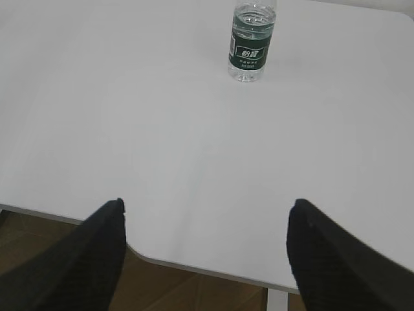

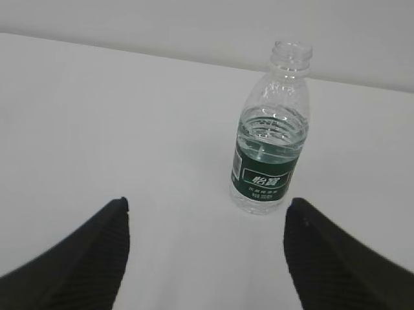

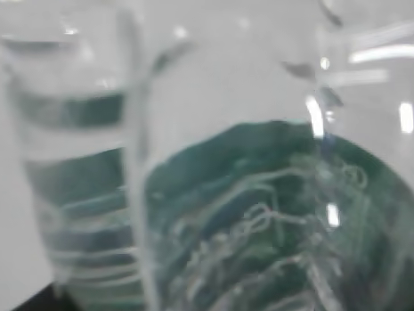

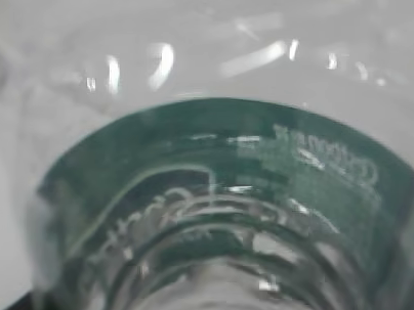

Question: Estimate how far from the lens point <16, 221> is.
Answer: 470 mm.

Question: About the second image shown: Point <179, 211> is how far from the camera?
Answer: 327 mm.

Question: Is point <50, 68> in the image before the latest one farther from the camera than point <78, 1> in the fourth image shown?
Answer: No.

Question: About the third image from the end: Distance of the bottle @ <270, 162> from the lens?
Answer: 274 mm.

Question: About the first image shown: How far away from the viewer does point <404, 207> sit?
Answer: 388 mm.

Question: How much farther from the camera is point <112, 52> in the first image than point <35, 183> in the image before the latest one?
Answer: 219 mm.

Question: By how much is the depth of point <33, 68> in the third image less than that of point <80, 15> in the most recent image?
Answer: 72 mm.

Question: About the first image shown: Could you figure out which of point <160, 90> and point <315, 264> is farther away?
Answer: Point <160, 90>.

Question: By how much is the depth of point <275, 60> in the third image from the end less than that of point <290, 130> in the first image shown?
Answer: 224 mm.

